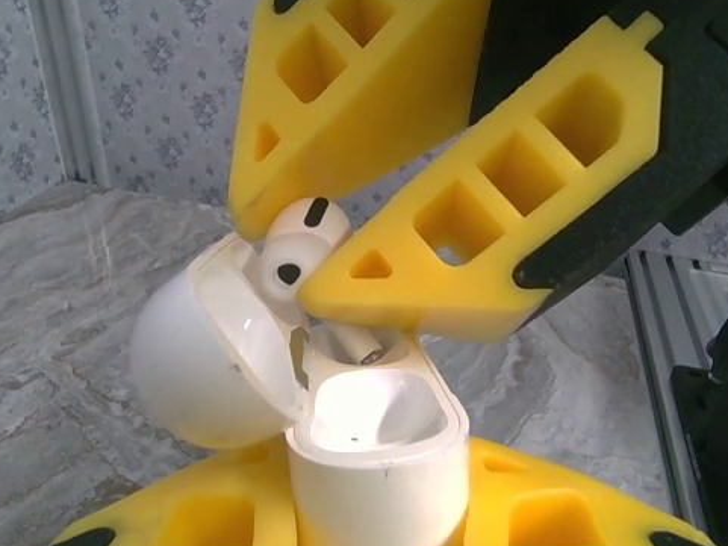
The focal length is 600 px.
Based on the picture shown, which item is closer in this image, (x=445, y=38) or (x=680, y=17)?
(x=680, y=17)

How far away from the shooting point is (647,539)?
6.1 cm

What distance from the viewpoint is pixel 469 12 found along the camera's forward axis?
0.326ft

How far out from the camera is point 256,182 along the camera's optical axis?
0.320ft

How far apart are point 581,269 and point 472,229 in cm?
1.8

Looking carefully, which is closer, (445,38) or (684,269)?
(445,38)

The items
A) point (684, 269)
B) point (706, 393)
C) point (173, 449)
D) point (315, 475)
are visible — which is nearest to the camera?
point (315, 475)

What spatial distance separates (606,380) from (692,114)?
476 mm

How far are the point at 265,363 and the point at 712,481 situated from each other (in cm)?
44.8

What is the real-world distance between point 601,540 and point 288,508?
34 mm

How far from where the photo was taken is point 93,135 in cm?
80.9

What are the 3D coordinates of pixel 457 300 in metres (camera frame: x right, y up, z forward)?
(0.013, -0.004, 0.085)

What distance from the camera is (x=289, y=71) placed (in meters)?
0.10

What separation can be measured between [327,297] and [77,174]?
846mm

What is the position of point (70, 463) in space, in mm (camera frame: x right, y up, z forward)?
(-201, -130, 411)

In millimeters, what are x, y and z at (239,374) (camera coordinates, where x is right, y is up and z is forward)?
(-12, -10, 58)

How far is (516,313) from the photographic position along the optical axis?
83 millimetres

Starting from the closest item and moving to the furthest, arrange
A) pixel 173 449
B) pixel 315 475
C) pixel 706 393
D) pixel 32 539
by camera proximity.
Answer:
pixel 315 475, pixel 32 539, pixel 173 449, pixel 706 393

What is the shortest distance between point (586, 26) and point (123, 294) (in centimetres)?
54.1

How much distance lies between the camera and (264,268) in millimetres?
94

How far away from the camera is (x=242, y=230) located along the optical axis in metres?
0.10

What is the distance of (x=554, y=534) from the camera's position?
0.07 metres

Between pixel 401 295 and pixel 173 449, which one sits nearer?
pixel 401 295
